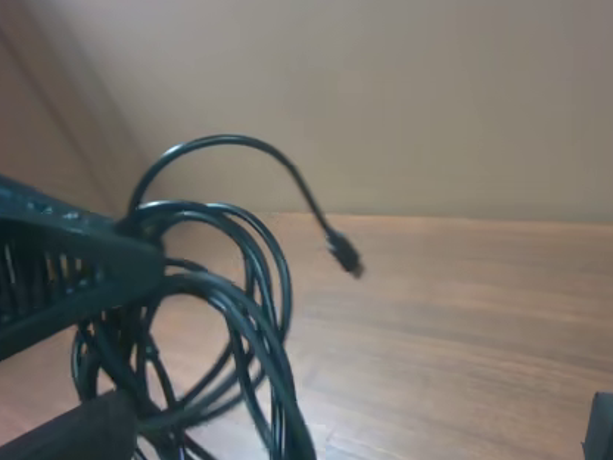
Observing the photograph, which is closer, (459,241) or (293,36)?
(459,241)

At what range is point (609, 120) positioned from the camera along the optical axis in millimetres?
510

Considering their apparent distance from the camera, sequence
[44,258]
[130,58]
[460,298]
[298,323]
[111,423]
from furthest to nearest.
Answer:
[130,58], [298,323], [460,298], [44,258], [111,423]

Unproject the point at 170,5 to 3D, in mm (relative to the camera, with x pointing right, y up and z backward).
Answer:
(-213, 357, -798)

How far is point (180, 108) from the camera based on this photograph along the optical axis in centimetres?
94.3

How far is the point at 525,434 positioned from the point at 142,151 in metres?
0.96

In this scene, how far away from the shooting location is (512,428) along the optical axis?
39.3cm

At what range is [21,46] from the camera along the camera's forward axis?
0.96 m

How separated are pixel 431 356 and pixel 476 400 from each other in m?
0.08

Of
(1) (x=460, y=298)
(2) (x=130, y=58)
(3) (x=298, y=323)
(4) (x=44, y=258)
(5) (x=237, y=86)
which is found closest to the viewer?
(4) (x=44, y=258)

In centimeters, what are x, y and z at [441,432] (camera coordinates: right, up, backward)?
(12.3, -18.5, -41.9)

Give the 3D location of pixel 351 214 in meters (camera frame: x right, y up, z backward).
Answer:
(0.081, 0.027, -0.833)

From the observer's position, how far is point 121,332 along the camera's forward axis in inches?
7.46

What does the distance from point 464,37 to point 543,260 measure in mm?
285

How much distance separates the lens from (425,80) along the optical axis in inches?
24.29

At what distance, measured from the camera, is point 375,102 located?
26.84 inches

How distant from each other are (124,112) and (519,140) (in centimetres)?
80.9

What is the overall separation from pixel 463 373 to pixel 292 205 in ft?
1.73

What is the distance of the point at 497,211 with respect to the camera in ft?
2.19

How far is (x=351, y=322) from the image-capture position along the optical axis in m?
0.59

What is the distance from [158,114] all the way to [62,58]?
0.21 metres

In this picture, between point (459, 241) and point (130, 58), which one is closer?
point (459, 241)

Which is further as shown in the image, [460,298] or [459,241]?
[459,241]
